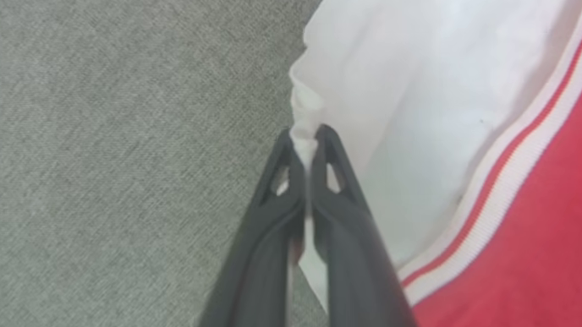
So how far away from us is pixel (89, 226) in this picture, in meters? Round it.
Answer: 0.17
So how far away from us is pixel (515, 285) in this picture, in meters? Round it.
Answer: 0.14
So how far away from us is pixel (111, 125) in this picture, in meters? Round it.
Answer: 0.16
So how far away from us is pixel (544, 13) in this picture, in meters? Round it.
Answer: 0.13
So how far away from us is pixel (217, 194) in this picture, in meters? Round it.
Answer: 0.16
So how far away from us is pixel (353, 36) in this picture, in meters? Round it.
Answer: 0.14
